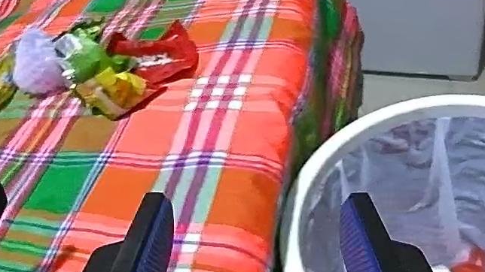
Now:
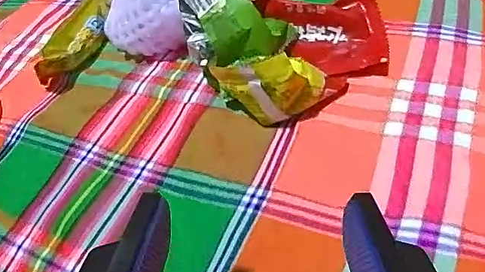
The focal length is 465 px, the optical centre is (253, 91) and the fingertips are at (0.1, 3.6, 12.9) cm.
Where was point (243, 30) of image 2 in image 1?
[94, 62]
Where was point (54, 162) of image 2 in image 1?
out of view
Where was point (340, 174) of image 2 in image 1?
[153, 136]
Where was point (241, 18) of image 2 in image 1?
[93, 55]
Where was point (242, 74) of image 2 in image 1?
[91, 86]
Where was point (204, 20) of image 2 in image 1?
[70, 60]
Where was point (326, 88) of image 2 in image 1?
[147, 89]
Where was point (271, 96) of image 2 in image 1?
[110, 97]
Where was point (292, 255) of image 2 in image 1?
[123, 183]
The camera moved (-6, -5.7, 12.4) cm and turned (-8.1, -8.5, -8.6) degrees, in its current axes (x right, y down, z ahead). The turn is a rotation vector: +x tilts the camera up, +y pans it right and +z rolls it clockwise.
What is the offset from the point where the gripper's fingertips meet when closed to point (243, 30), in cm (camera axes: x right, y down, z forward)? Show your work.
Match in image 1: (94, 62)
Lens distortion: too large to triangulate
Estimated depth ≈ 23.9 cm
Right of the camera = (x - centre x) · depth / focal length = (243 - 253) · 23.9 / 465 = -0.5 cm
Down from the camera = (y - centre y) · depth / focal length = (30 - 91) · 23.9 / 465 = -3.1 cm
From the fingertips = (right, down, depth) - fingertips = (-0.5, -3.1, 23.9) - (0.1, 3.6, 12.9) = (-0.6, -6.7, 11.0) cm
Between the fingers? no
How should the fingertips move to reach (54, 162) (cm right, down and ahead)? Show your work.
Match in image 1: out of view, so can't triangulate
Estimated depth ≈ 23.7 cm
Right of the camera ≈ -10.9 cm
Down from the camera ≈ 3.9 cm
From the fingertips = (right, down, depth) - fingertips = (-10.9, 3.9, 23.7) - (0.1, 3.6, 12.9) = (-11.0, 0.3, 10.8) cm
Between the fingers? no
